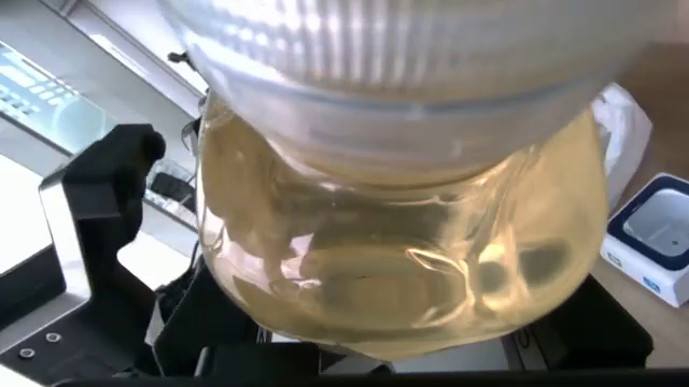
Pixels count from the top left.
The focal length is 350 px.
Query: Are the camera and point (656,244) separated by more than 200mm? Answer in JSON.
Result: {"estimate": true}
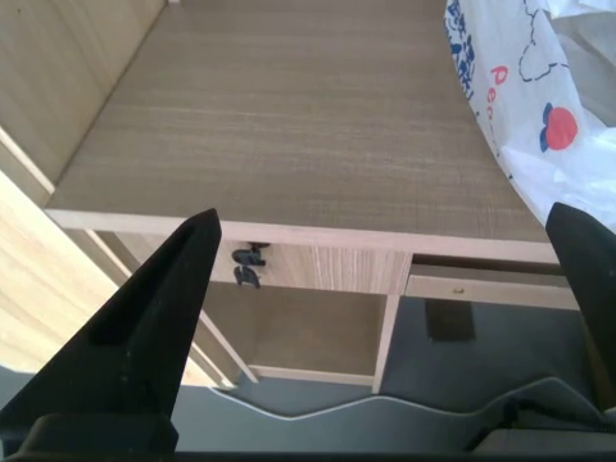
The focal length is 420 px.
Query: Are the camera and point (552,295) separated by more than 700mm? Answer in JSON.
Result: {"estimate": false}
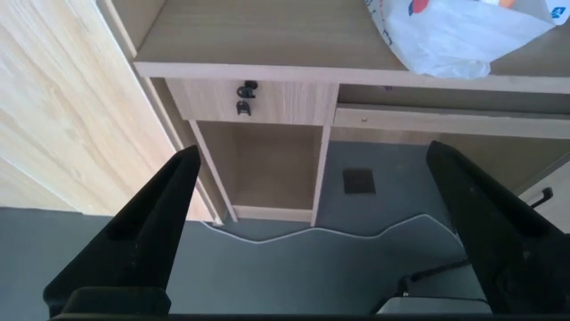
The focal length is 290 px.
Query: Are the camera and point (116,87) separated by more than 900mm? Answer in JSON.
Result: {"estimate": false}
